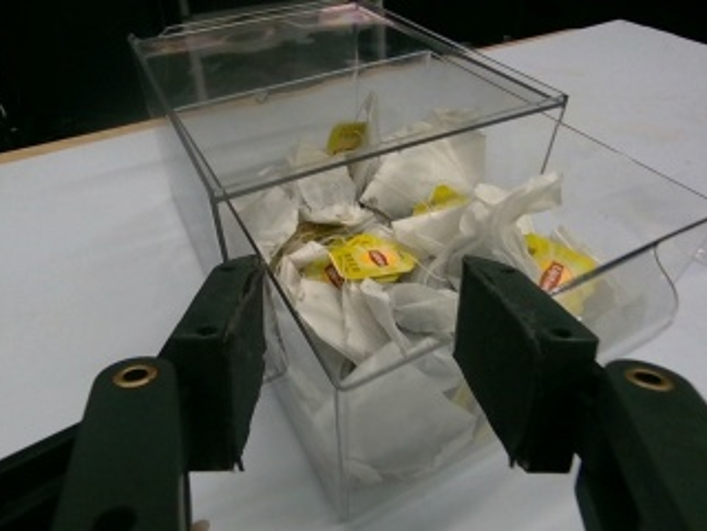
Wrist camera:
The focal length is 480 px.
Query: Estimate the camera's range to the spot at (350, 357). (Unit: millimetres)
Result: about 173 mm
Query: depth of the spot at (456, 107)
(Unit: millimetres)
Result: about 255 mm
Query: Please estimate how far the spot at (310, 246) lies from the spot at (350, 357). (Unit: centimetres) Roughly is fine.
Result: about 5 cm
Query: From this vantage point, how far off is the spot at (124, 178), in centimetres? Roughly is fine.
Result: about 36 cm
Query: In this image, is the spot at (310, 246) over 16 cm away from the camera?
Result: yes
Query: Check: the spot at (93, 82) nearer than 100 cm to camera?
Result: no
